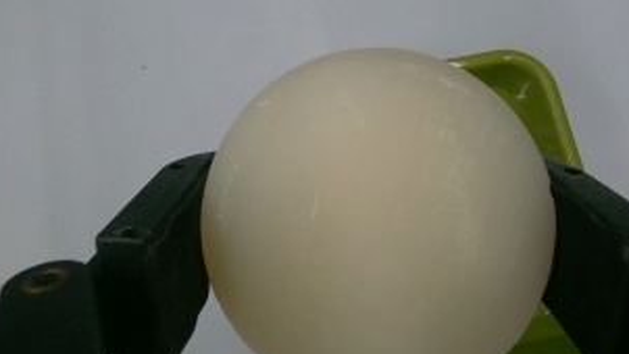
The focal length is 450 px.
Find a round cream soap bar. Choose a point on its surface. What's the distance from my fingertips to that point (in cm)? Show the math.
Where the fingertips would meet: pixel (357, 174), depth ≈ 11.2 cm
Round cream soap bar: pixel (380, 217), depth ≈ 6.9 cm
Forward = object depth − fingertip depth = 6.9 − 11.2 = -4.3 cm
Right of the fingertips ≈ 0.0 cm
Down from the fingertips ≈ 0.4 cm
Total distance = √(forward² + right² + down²) = √((-4.3)² + 0.0² + 0.4²) = 4.3 cm
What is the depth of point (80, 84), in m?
0.232
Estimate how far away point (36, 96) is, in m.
0.231
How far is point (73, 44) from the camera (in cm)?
23.8
